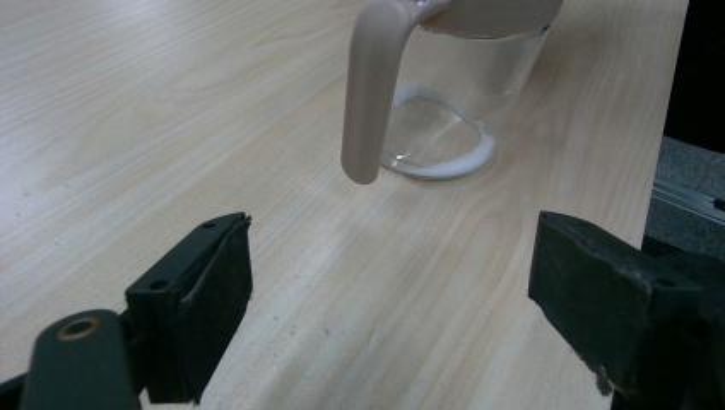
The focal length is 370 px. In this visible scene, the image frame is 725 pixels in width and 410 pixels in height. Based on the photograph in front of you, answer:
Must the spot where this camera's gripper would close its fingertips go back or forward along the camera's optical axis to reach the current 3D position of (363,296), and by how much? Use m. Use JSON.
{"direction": "forward", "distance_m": 0.034}

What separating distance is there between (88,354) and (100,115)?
19.6cm

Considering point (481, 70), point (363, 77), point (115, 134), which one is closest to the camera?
point (363, 77)

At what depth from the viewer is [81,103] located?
210 mm

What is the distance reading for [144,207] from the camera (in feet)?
0.55

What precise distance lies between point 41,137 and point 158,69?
3.08 inches

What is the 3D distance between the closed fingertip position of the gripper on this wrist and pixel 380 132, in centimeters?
4.0

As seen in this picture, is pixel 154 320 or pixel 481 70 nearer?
pixel 154 320

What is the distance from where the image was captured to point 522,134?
22.0 centimetres

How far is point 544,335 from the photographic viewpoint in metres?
0.14

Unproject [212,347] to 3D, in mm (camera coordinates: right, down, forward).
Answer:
(-31, 29, 76)

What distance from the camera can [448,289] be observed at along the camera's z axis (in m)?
0.15

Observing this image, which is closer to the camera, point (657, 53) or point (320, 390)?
point (320, 390)

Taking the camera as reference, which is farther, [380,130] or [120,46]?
[120,46]

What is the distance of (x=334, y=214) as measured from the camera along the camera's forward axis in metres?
0.17

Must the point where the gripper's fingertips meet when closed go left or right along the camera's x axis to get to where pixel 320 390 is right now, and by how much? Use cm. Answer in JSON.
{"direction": "left", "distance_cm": 2.4}

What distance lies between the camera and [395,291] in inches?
5.91

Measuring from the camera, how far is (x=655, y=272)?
62 mm

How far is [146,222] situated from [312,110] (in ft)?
0.36

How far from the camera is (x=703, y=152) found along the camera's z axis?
37.63 inches

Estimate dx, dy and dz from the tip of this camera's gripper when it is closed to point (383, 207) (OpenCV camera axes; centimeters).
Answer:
(0.0, -0.6, 6.4)

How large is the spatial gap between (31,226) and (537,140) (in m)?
0.25

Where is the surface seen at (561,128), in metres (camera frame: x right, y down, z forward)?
(0.121, -0.047, 0.225)

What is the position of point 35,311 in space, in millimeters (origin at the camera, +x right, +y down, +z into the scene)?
(-119, 39, 134)

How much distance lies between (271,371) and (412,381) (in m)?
0.05

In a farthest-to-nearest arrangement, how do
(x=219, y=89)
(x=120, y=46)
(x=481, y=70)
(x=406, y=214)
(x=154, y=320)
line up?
1. (x=120, y=46)
2. (x=219, y=89)
3. (x=406, y=214)
4. (x=481, y=70)
5. (x=154, y=320)

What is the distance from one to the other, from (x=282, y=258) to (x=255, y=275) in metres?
0.01
